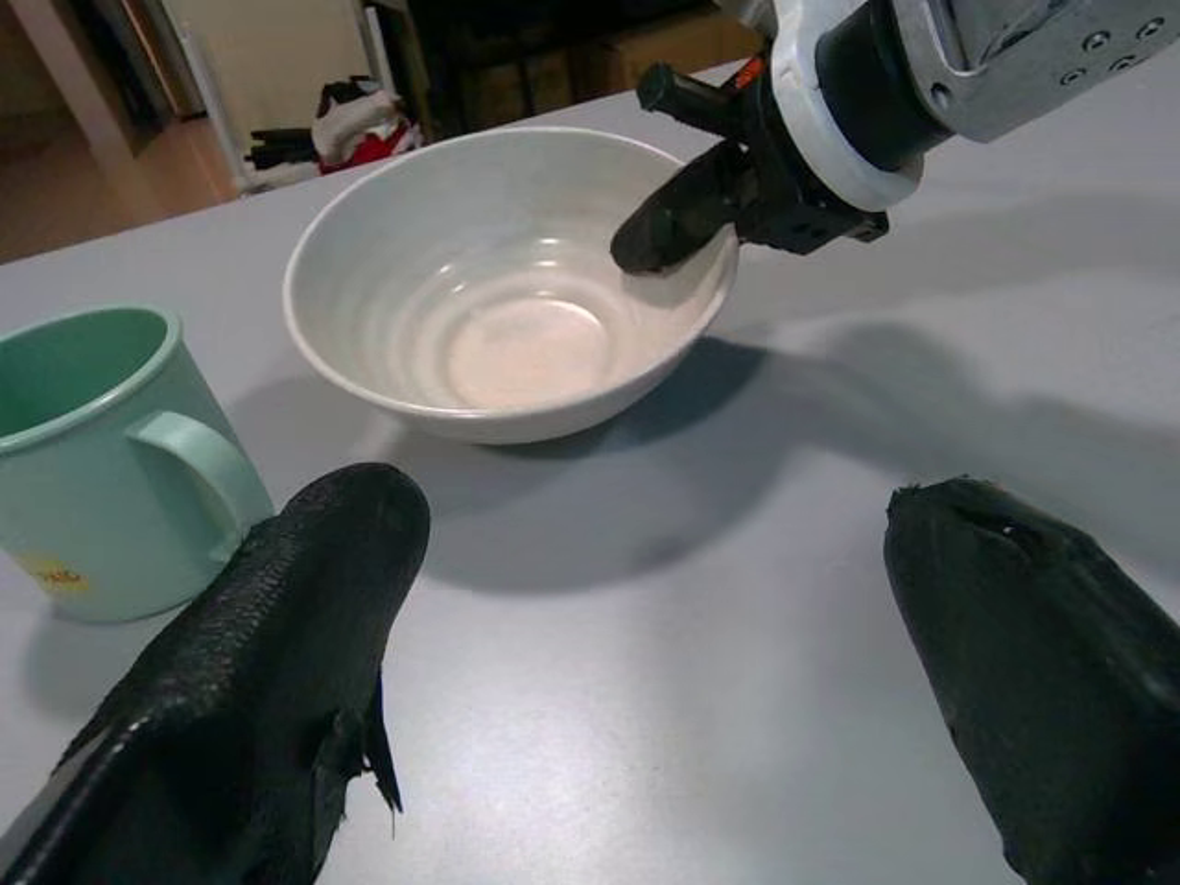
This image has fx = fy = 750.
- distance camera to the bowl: 14 inches.
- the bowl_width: 6 inches.
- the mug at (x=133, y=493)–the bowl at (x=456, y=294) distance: 6 inches.
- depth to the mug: 9 inches.
